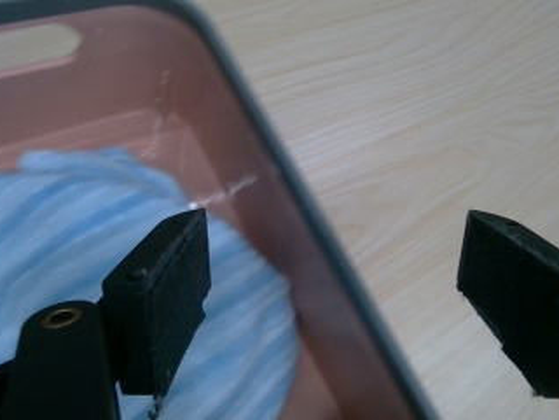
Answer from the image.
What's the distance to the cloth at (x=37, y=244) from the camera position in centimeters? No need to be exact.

15

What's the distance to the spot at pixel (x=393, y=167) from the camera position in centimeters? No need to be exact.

28

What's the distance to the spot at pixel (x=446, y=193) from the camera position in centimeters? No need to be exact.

28

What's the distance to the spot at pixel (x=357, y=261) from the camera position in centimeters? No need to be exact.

25

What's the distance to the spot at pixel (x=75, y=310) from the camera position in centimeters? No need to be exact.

7

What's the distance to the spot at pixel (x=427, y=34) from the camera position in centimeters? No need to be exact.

34

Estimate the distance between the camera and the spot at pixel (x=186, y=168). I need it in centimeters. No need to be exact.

25

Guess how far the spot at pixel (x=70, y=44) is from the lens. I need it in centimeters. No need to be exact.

26

